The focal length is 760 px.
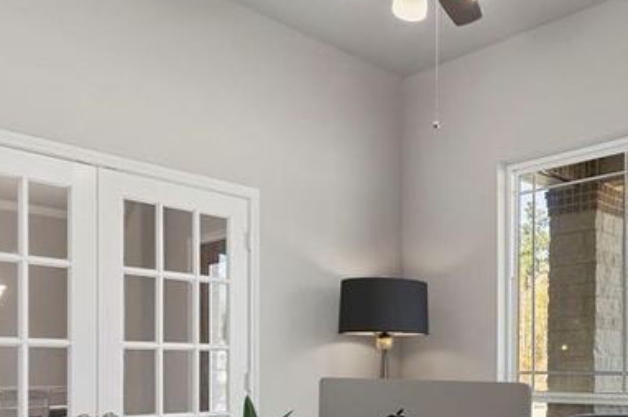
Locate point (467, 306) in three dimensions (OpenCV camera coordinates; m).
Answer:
(0.94, 0.60, 4.54)

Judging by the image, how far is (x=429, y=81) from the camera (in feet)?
16.6

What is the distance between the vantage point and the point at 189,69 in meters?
4.15

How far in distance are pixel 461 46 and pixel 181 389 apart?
259 centimetres

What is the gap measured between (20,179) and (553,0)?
2.75 meters

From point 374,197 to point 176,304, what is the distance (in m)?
1.58

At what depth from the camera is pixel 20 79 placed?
3.56m

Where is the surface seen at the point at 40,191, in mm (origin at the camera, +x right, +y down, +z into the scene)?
(-1168, -53, 3569)

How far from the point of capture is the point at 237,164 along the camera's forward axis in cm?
427

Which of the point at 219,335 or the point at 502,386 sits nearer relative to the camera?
the point at 502,386

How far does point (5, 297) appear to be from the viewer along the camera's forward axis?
3.38m

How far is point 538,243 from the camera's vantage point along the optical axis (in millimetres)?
4354

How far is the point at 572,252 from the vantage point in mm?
4153

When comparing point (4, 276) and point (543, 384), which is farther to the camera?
point (543, 384)

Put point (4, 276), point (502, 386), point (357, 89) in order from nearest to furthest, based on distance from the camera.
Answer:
1. point (502, 386)
2. point (4, 276)
3. point (357, 89)

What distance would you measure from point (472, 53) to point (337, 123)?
94 cm

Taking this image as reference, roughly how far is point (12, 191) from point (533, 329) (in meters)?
2.77

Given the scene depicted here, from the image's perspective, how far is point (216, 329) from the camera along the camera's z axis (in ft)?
13.3

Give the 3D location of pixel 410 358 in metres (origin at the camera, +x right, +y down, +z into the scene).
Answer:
(0.63, 0.97, 4.82)

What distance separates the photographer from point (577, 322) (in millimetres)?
4047

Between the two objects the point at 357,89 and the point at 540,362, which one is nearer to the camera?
the point at 540,362

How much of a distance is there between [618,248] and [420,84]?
1826 mm

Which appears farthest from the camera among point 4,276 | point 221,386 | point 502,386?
point 221,386
